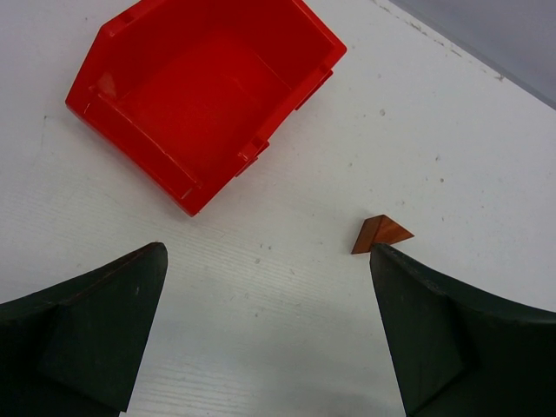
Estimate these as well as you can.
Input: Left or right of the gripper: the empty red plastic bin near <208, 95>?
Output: Easy: left.
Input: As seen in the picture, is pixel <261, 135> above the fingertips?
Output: Yes.
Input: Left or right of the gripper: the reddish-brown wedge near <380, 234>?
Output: Easy: right.
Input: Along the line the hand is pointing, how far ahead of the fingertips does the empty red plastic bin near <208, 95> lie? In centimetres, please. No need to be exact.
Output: Looks like 20 centimetres.
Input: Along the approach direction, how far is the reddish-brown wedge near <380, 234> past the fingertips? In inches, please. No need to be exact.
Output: Still 4 inches.
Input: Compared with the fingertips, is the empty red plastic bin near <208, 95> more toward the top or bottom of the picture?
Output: The empty red plastic bin near <208, 95> is nearer the top of the picture than the fingertips.
